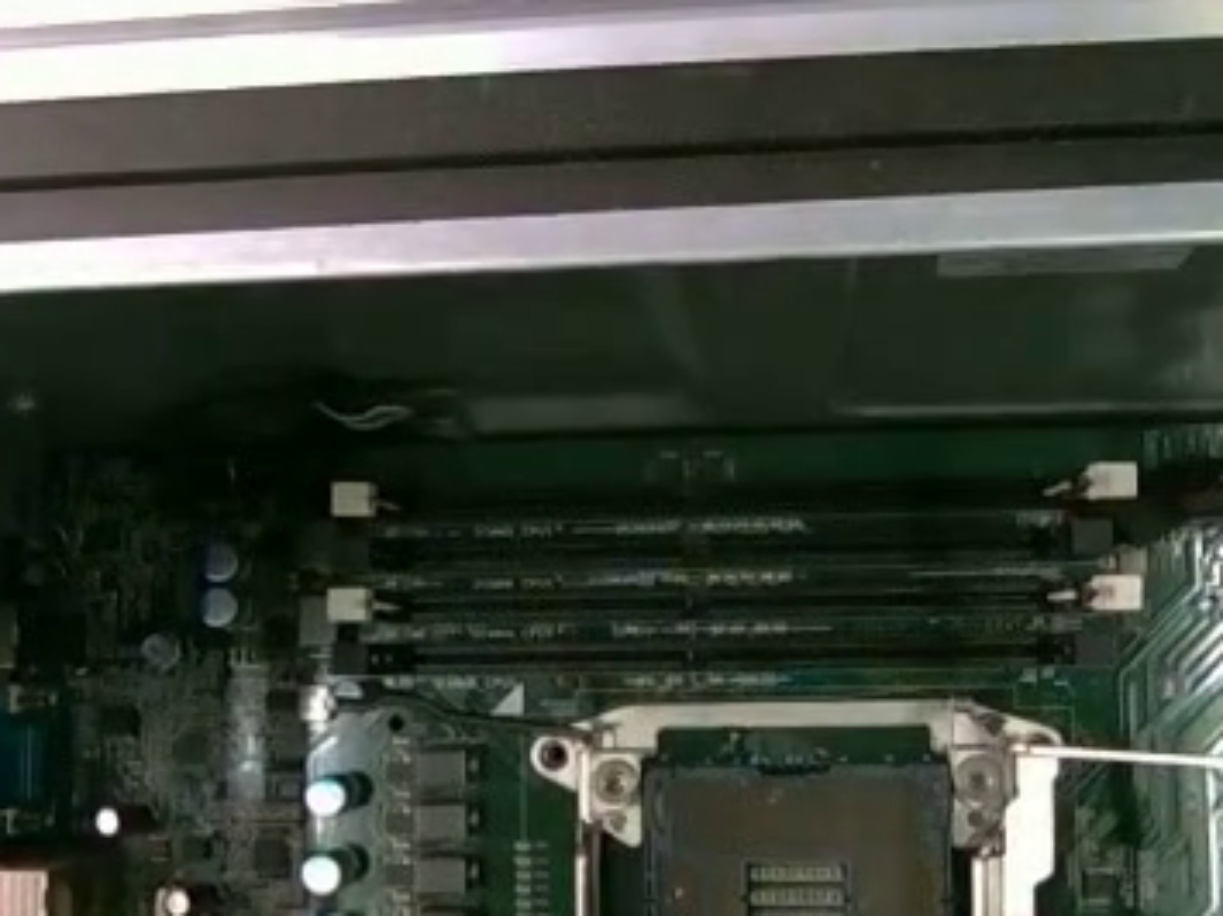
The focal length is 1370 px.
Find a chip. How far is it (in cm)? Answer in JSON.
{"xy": [800, 883], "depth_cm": 26.3}
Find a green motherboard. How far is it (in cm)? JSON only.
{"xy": [373, 618], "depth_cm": 26.2}
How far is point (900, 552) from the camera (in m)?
0.27
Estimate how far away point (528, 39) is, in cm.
30.4
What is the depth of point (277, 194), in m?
0.13
